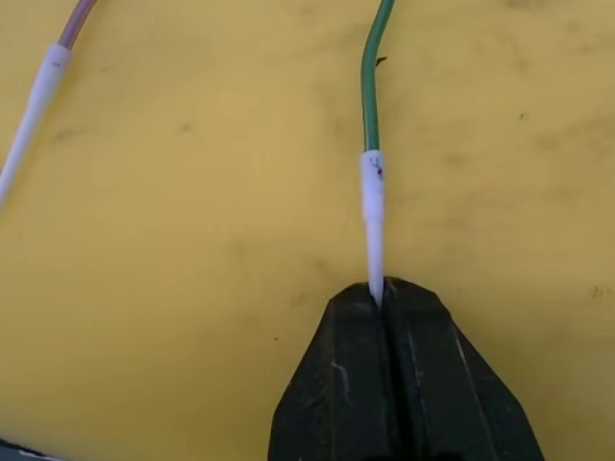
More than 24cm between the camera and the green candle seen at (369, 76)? Nope.
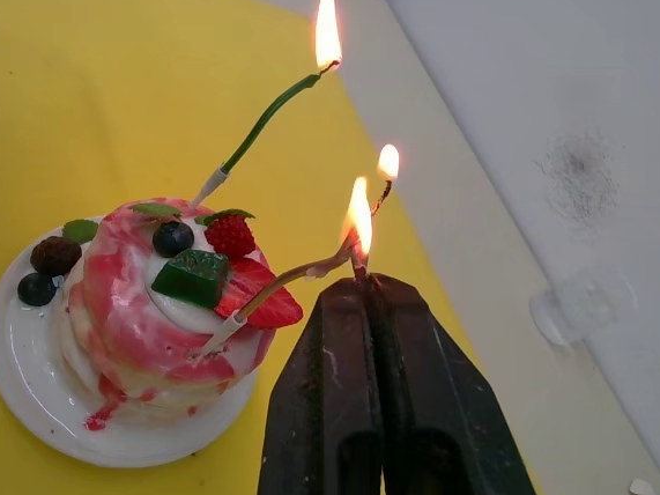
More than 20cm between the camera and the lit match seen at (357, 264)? Nope.
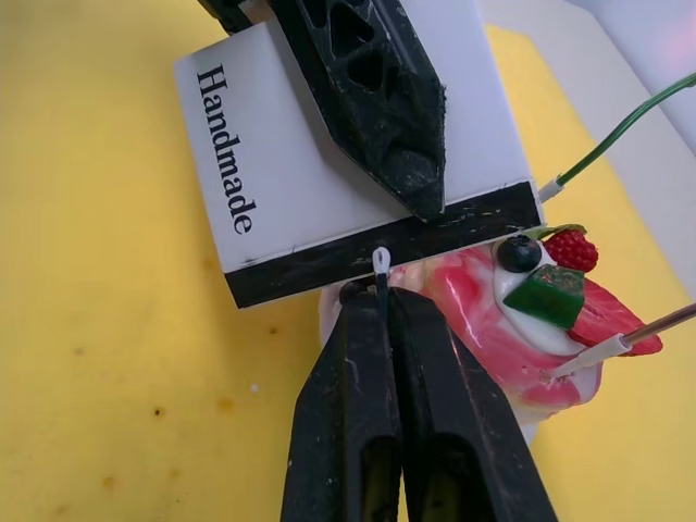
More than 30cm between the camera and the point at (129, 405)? Nope.
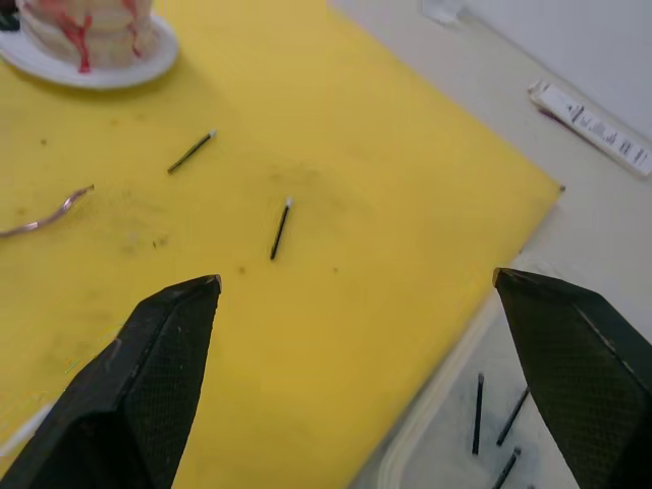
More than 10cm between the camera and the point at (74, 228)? Yep.
